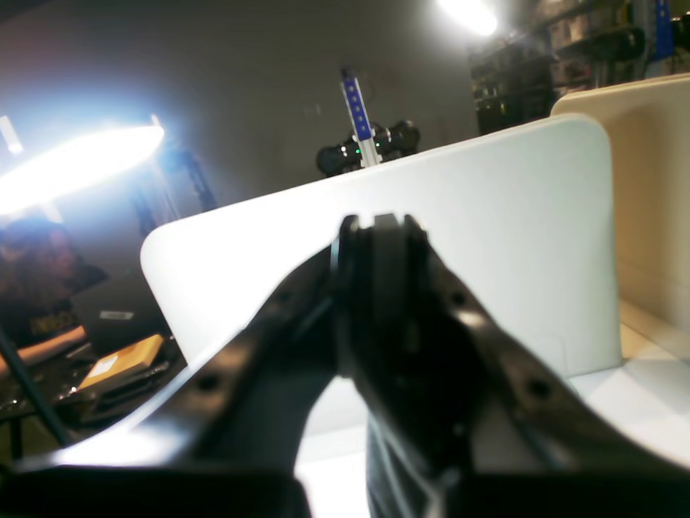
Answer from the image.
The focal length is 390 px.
Question: I want the one farther from the camera, the point at column 55, row 365 or the point at column 199, row 283.
Answer: the point at column 55, row 365

Question: How far is the point at column 542, row 206 from me, looking through this camera? Round it.
Answer: 55 centimeters

Question: Taking depth into account, what's the distance between the point at column 668, row 269 and the point at column 55, row 365? Round it.
Answer: 161 centimeters

Question: Of the point at column 668, row 269 and the point at column 438, row 50, which lies nearer to the camera?
Answer: the point at column 668, row 269

Question: From this vantage point, how far off is the point at column 149, row 383? Round it.
Answer: 95 centimeters

Question: How far into the scene is the point at column 238, row 284, counting from the camera? Round it.
Answer: 64 centimeters

Question: Any idea how far the point at column 542, row 206 is from the point at column 149, row 383? Round it.
Answer: 92 centimeters

Question: Straight-line distance, the point at column 238, row 284 to the point at column 438, row 50? Round it.
Answer: 252 centimeters

